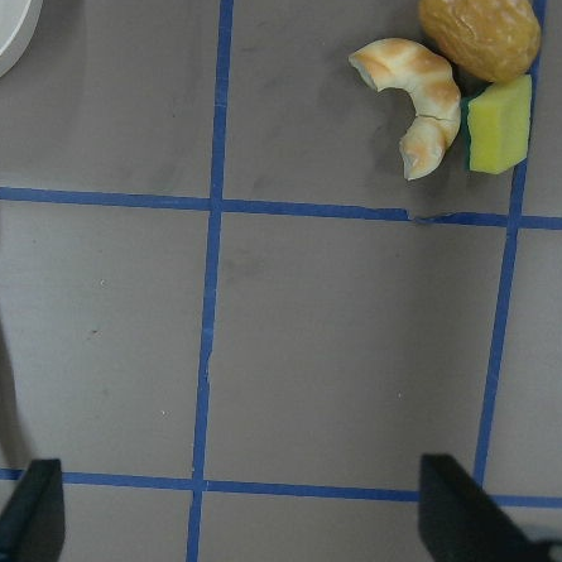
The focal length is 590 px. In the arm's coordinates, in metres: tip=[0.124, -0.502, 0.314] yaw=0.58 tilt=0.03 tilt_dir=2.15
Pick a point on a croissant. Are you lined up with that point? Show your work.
Croissant: pixel (390, 62)
Going straight down, the gripper lands at: (214, 302)
Error right in the picture ≈ 0.129 m
Error up in the picture ≈ 0.177 m
Picture right, in the arm's axes = (cos(yaw), sin(yaw)) = (cos(0.58), sin(0.58)) = (0.836, 0.548)
Picture up, in the arm's axes = (-sin(yaw), cos(yaw)) = (-0.548, 0.836)
Move = error right · picture right + error up · picture up = 0.129 · (0.836, 0.548) + 0.177 · (-0.548, 0.836) = (0.011, 0.219) m
Goal = tip + move = (0.124, -0.502) + (0.011, 0.219) = (0.135, -0.283) m
Length of the move = √(0.011² + 0.219²) = 0.219 m
Lined up (within 0.02 m)? 0.219 ≥ 0.02, so no
